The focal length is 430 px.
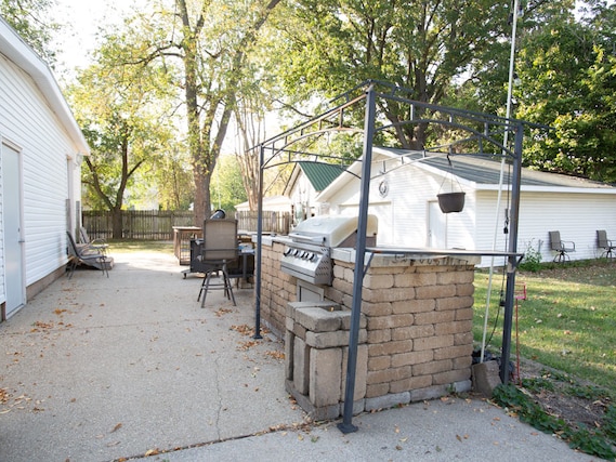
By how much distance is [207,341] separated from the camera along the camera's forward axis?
4747 mm

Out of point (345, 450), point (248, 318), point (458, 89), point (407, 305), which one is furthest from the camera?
point (458, 89)

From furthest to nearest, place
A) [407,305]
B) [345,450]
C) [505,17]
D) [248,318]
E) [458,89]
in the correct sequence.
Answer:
1. [458,89]
2. [505,17]
3. [248,318]
4. [407,305]
5. [345,450]

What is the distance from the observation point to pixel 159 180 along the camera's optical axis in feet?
90.8

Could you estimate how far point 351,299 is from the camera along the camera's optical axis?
335 centimetres

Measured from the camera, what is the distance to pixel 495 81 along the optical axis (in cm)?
1784

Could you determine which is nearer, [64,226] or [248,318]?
[248,318]

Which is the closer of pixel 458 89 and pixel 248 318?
pixel 248 318

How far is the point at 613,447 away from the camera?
2.64 metres

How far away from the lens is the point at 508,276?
11.3 feet

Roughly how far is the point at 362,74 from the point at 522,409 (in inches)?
642

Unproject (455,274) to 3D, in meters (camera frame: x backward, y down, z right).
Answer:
(-3.38, 0.35, 1.18)

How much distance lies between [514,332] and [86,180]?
2347cm

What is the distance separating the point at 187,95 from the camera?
48.7ft

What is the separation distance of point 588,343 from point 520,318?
1218 millimetres

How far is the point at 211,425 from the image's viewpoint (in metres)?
2.85

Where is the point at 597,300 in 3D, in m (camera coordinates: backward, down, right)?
(-7.31, 1.21, 5.05)

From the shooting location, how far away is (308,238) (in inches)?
159

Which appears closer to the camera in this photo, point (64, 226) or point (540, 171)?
point (64, 226)

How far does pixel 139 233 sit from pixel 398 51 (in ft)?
51.1

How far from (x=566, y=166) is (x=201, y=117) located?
534 inches

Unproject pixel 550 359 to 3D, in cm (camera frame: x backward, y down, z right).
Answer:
(-422, 129, 244)

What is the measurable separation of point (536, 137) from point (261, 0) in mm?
11565
